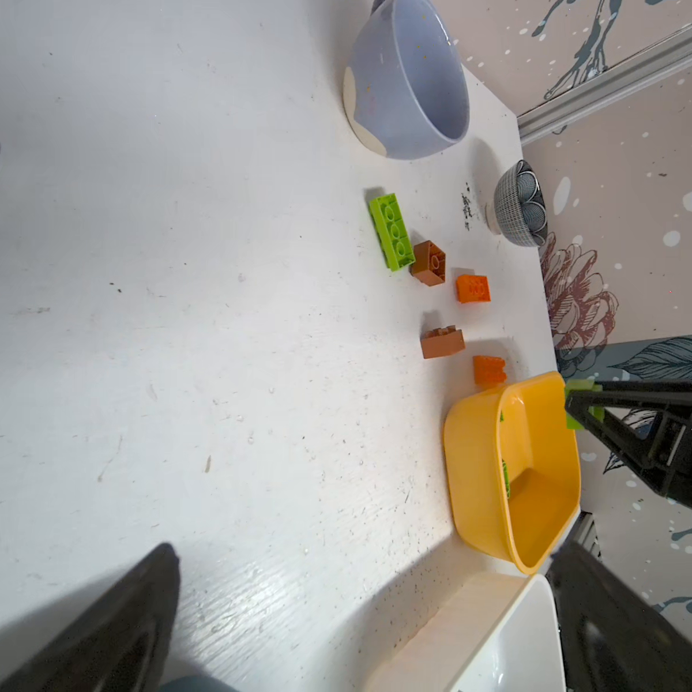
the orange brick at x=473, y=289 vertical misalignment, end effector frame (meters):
0.075 down
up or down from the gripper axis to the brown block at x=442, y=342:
down
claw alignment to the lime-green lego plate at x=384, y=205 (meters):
0.022 to the right and 0.028 up
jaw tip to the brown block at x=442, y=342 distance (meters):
0.295
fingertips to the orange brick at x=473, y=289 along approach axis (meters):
0.380
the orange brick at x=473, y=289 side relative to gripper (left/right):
right
